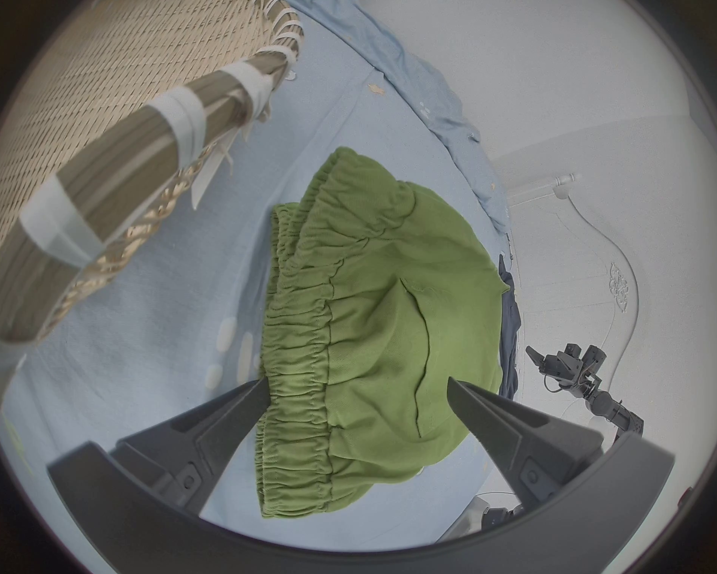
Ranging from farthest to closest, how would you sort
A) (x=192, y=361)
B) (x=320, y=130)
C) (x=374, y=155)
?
(x=374, y=155), (x=320, y=130), (x=192, y=361)

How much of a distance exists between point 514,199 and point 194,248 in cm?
150.5

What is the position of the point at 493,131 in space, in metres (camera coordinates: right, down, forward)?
(1.015, -1.170, 1.034)

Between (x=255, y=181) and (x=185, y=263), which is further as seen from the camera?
(x=255, y=181)

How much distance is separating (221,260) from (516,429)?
0.456 ft

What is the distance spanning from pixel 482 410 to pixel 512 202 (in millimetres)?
1434

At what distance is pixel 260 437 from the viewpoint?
77mm

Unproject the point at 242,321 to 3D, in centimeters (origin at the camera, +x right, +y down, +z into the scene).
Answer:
(-5.7, 1.7, 8.6)

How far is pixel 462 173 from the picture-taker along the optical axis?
0.475 metres

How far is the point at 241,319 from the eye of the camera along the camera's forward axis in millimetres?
86

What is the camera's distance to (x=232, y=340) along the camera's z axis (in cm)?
8.1

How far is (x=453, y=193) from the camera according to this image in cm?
36.0

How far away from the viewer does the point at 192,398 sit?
0.208 feet

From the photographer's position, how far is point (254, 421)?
6.9cm

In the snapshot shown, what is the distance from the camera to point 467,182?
0.503 metres

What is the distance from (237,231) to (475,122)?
68.86 inches

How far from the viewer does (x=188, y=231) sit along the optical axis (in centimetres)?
7.2

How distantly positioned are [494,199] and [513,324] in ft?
1.740

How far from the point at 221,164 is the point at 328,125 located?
11.2 cm

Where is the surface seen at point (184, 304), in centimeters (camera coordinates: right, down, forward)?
(-7.7, 0.8, 6.9)

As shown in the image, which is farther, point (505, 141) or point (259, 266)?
point (505, 141)

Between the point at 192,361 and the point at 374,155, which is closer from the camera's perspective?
the point at 192,361

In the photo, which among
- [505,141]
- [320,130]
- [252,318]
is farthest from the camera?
[505,141]
